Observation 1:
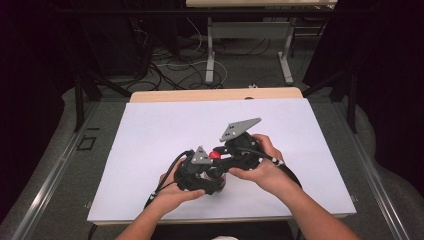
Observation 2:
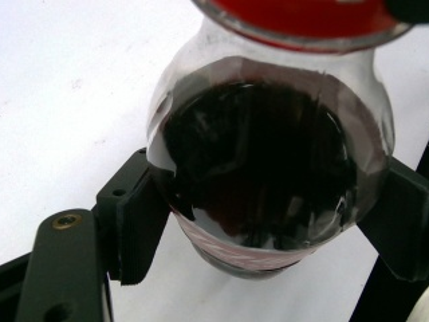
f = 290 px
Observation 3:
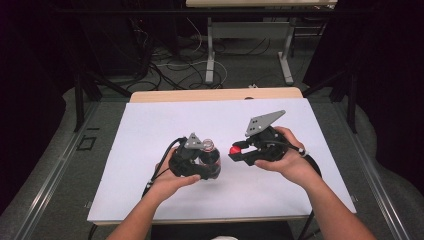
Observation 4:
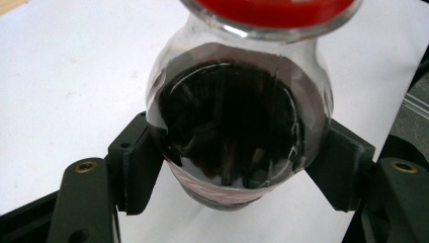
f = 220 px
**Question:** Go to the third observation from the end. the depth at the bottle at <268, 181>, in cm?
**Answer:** That's 6.9 cm.

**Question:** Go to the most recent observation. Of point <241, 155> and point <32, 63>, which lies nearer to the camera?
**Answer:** Closer: point <241, 155>

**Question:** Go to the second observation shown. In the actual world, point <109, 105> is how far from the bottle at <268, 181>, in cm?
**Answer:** Best guess: 21.7 cm.

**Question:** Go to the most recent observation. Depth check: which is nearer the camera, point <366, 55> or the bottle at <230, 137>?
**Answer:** That would be the bottle at <230, 137>.

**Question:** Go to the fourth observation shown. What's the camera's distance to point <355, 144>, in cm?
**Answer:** That's 7.7 cm.

